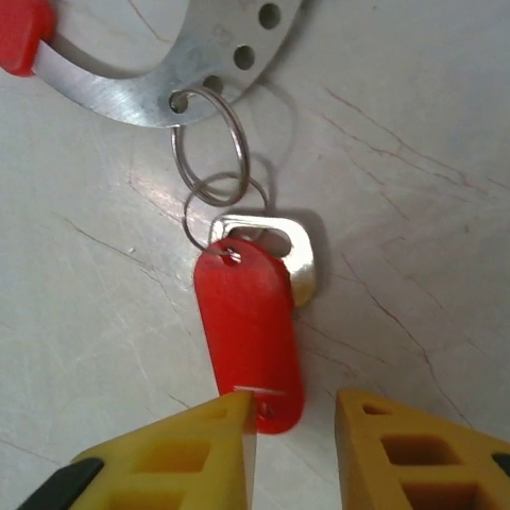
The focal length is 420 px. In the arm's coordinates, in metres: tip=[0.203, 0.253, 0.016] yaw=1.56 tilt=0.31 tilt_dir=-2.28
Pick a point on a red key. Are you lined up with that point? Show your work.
Red key: at (245, 305)
Going straight down, the gripper lands at: (295, 409)
Error right in the picture ≈ -0.010 m
Error up in the picture ≈ 0.025 m
Picture right, in the arm's axes = (cos(yaw), sin(yaw)) = (cos(1.56), sin(1.56)) = (0.011, 1.000)
Picture up, in the arm's axes = (-sin(yaw), cos(yaw)) = (-1.000, 0.011)
Move = error right × picture right + error up × picture up = -0.010 × (0.011, 1.000) + 0.025 × (-1.000, 0.011) = (-0.025, -0.010) m
New position = tip + move = (0.203, 0.253) + (-0.025, -0.010) = (0.178, 0.243) m
Length of the move = √((-0.025)² + (-0.010)²) = 0.027 m
Lined up (within 0.02 m)? 0.027 ≥ 0.02, so no
